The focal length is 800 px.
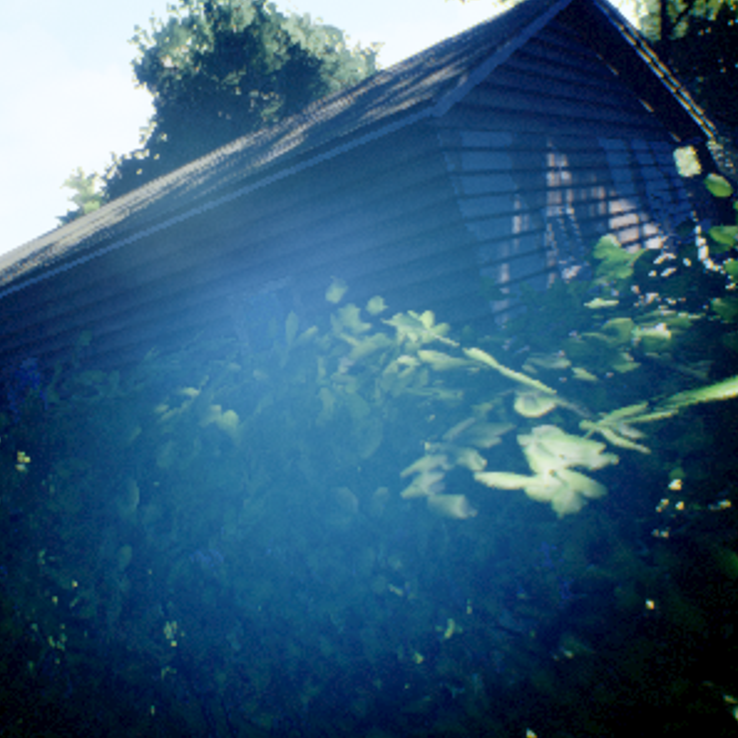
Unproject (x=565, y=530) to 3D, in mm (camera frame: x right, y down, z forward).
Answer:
(424, 346, 1971)

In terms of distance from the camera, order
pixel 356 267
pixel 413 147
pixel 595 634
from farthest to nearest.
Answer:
pixel 356 267 → pixel 413 147 → pixel 595 634

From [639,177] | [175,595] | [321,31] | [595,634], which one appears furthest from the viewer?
[321,31]

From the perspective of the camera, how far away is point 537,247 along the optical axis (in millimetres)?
9158

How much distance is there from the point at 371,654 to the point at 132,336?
9.13 metres

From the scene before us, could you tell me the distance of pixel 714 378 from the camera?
2.04 metres

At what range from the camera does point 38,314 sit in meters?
11.3

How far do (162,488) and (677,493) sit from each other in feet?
6.78

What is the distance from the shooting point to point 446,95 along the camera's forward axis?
6.46 metres

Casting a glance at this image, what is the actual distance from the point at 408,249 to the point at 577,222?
132 inches

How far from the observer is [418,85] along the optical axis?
751cm

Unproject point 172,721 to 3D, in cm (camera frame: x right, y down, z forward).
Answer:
(-68, 118, 282)

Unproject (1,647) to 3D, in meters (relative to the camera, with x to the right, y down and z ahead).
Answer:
(-1.48, 1.12, 3.20)

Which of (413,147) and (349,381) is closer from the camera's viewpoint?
(349,381)

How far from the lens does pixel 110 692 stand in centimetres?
277

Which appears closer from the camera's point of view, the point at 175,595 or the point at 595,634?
the point at 595,634

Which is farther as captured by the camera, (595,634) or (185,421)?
(185,421)

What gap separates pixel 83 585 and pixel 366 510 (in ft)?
6.72

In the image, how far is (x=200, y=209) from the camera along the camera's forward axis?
773 cm

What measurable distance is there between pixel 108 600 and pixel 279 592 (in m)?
0.61

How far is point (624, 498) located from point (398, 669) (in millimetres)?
919

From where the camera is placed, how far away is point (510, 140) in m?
9.22

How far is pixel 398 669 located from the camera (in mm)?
2433
